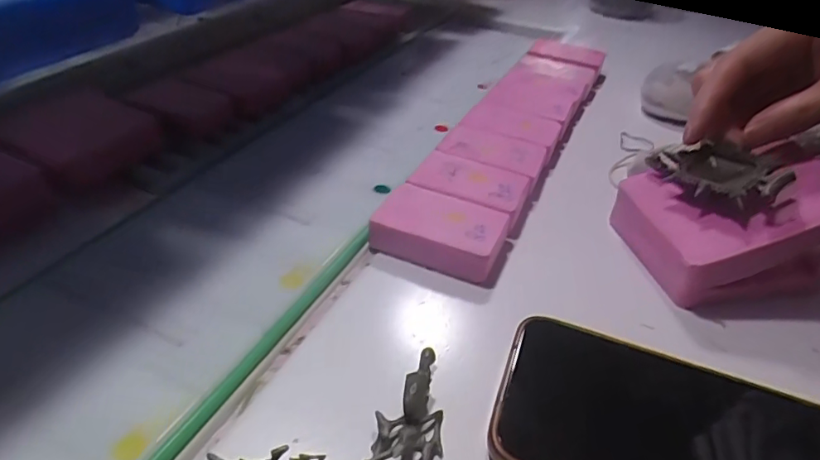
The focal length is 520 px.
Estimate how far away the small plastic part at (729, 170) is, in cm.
27.0
